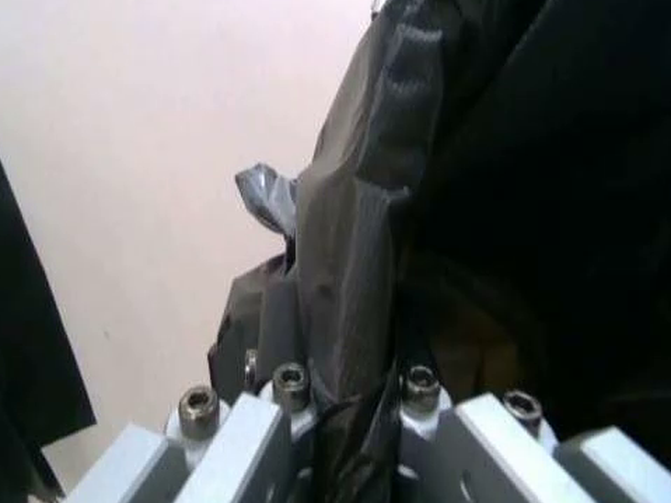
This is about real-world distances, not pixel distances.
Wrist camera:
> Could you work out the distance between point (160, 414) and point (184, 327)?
approx 3.7 in
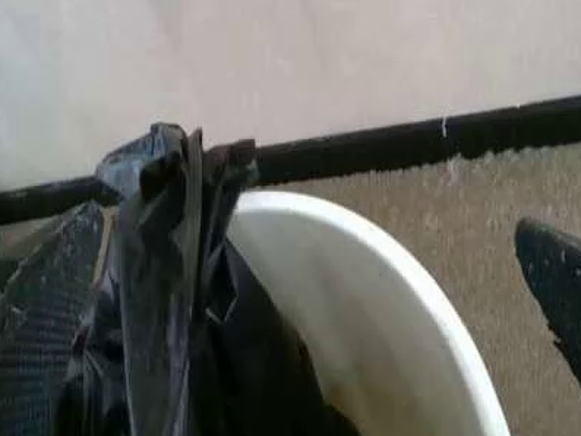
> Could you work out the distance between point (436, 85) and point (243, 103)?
approx 8.2 in
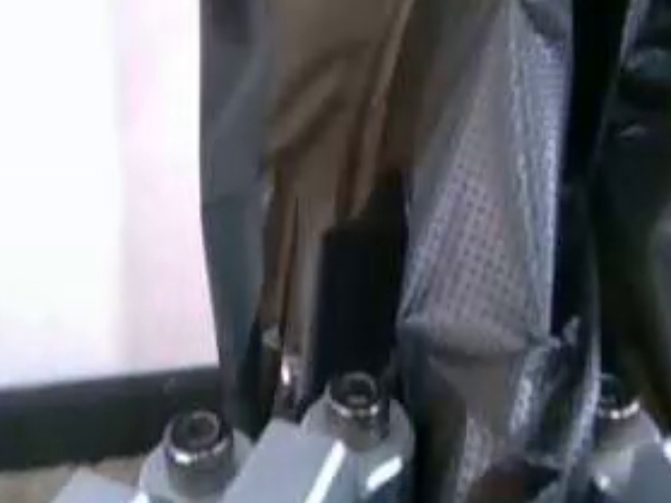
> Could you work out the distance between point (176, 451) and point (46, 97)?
approx 10.9 in
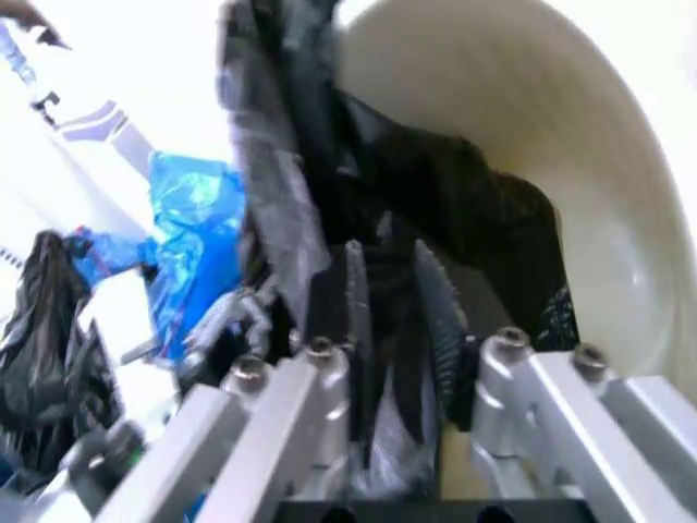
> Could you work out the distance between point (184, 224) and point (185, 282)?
approx 3.0 in
